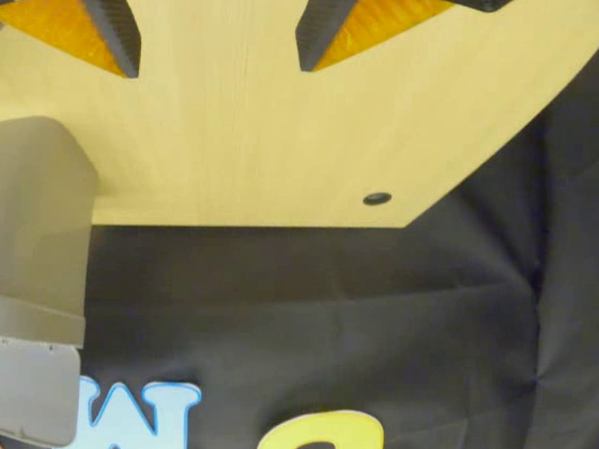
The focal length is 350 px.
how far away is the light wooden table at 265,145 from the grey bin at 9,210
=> Roughly 337 mm.
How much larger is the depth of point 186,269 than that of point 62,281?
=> That's about 395 mm.
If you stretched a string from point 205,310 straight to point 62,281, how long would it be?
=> Straight line: 398 mm.
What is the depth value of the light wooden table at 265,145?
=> I'd estimate 454 mm.
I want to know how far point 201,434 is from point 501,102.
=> Roughly 865 mm in a straight line.
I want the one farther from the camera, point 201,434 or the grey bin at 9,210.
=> Point 201,434 is more distant.
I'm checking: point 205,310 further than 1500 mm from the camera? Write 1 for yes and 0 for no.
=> 0
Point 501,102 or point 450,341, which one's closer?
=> Pretty sure it's point 501,102.
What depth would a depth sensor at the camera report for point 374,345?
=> Close to 721 mm.
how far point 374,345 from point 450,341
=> I'd say 206 mm.
